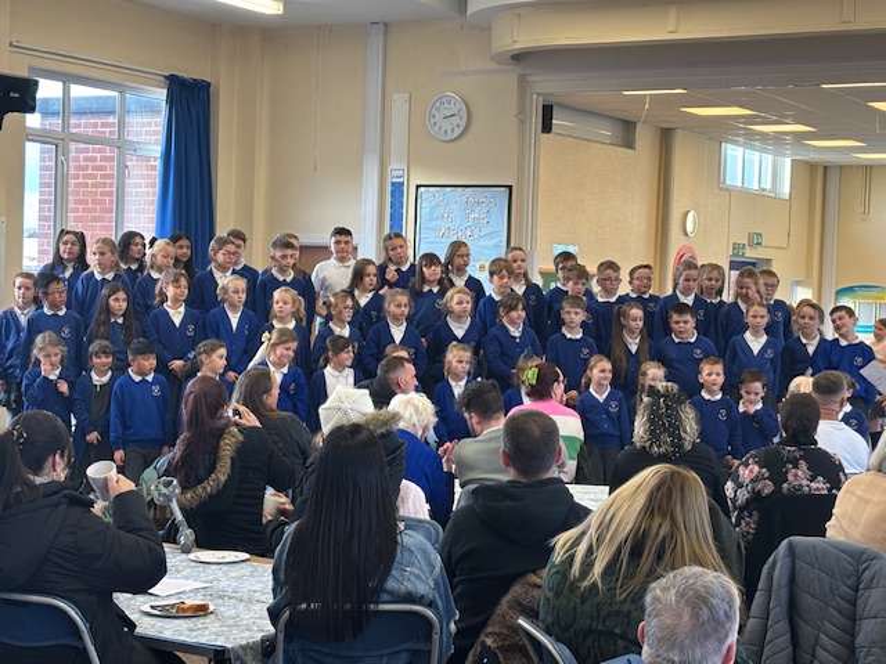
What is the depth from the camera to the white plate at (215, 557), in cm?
439.1
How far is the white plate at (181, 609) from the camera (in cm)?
370.5
